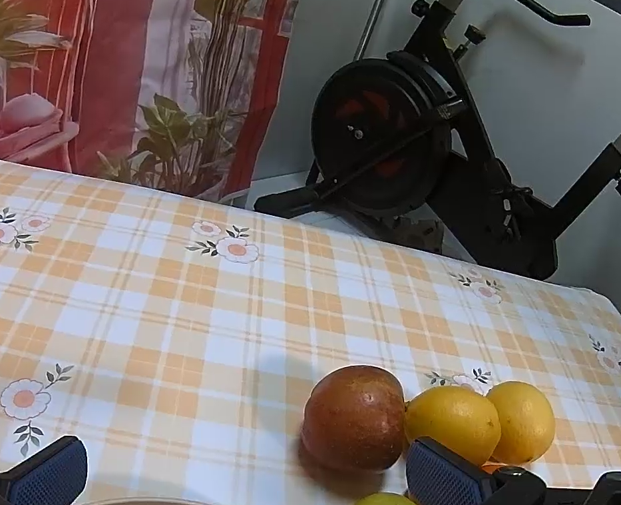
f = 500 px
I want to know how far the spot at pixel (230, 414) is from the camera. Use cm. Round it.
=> 29 cm
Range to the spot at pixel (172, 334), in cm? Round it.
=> 33 cm
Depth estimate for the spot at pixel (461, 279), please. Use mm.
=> 520 mm
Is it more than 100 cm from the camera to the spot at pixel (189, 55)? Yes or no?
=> no
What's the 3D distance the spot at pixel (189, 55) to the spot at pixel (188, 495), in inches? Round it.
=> 29 in
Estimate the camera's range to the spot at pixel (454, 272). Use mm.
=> 531 mm
